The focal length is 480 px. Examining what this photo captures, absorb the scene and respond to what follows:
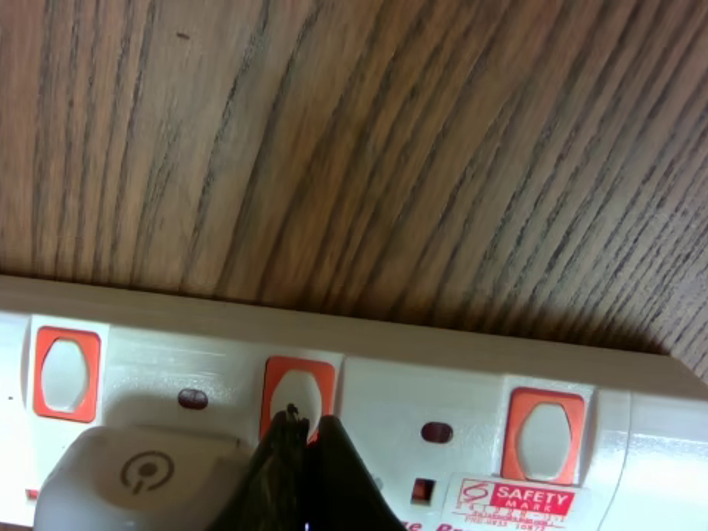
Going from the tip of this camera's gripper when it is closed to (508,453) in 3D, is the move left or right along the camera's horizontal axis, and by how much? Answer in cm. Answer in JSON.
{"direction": "right", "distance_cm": 4.1}

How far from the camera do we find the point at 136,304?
0.371 feet

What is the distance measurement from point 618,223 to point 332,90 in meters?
0.07

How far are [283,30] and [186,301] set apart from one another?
0.221 feet

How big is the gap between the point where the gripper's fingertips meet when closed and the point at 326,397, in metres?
0.01

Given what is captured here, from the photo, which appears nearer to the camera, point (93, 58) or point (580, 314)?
point (93, 58)

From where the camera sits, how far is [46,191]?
11.3cm

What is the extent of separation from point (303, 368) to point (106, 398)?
46mm

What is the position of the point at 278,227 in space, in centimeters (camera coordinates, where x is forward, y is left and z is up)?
(11.5, 1.9, 0.9)

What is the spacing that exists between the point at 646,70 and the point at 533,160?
27 millimetres

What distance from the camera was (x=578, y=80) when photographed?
3.97 inches

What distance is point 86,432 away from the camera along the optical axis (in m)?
0.10

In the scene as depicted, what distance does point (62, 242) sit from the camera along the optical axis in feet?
0.39

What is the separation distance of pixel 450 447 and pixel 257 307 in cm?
5.6

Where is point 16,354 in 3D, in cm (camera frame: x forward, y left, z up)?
(10.3, 7.7, -2.1)

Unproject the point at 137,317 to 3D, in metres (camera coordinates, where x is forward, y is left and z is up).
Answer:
(0.108, 0.050, -0.012)

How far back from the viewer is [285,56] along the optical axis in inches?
3.94

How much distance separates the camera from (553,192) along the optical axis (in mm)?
110

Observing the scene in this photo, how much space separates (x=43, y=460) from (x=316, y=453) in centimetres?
7.8

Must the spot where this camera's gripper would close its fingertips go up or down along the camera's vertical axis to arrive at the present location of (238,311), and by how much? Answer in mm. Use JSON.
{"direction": "up", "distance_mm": 23}

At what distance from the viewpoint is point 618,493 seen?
0.359ft

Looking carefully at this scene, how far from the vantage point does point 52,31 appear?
99mm

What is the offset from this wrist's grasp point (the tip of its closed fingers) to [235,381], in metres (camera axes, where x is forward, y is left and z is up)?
(0.010, 0.018, 0.009)
